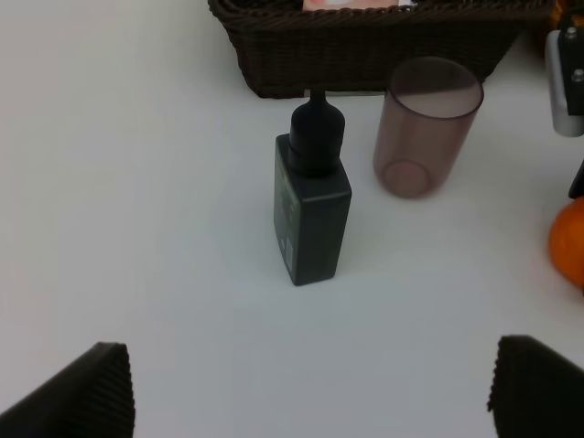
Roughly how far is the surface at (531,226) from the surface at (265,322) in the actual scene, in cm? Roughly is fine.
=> roughly 23 cm
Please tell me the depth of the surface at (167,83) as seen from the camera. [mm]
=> roughly 539 mm
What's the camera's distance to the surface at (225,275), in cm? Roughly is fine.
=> roughly 41 cm
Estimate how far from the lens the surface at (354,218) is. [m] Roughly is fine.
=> roughly 0.45 m
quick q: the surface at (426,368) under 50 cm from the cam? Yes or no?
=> yes
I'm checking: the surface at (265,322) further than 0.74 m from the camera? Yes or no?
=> no
